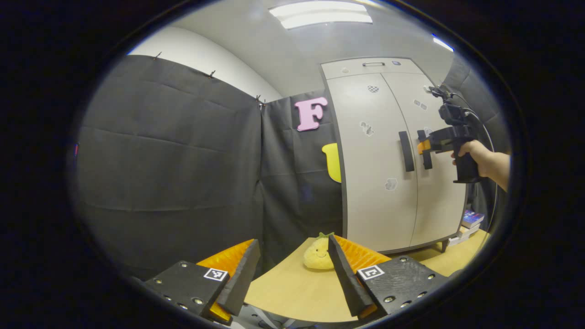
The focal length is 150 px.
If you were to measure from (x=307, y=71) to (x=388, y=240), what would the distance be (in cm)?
284.4

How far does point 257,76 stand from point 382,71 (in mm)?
2200

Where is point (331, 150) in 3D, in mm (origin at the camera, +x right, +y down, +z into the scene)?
(306, -156, 1090)

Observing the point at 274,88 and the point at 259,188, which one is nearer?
the point at 259,188

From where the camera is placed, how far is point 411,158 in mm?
367

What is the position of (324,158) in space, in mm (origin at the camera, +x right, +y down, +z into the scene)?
(260, -85, 1118)

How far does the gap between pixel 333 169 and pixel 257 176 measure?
63.6 centimetres

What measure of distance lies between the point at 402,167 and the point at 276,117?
1.17 meters

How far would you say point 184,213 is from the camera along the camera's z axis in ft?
1.97

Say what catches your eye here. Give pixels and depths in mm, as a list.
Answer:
- shoe cabinet (388, 183): 444 mm

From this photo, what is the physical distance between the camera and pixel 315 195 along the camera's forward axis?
3.732 ft

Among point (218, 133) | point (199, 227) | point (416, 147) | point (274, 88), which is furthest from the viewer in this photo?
point (274, 88)

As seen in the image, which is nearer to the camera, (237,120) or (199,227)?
(199,227)

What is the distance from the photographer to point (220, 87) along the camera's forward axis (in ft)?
3.00

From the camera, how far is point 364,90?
493 mm

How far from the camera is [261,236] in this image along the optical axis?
109.8cm

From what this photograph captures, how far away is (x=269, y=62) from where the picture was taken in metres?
1.83

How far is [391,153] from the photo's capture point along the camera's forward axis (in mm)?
442
